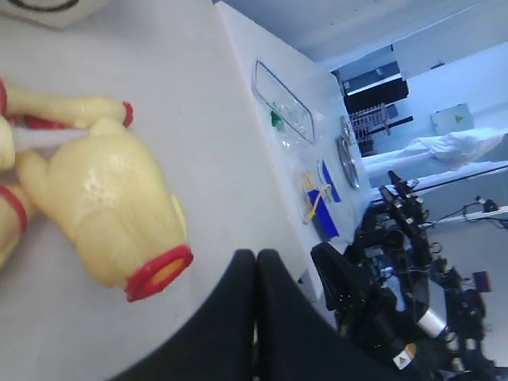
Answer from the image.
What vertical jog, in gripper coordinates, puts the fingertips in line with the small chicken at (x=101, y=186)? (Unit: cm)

Down: 3 centimetres.

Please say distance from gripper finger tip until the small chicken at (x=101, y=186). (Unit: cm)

18 centimetres.

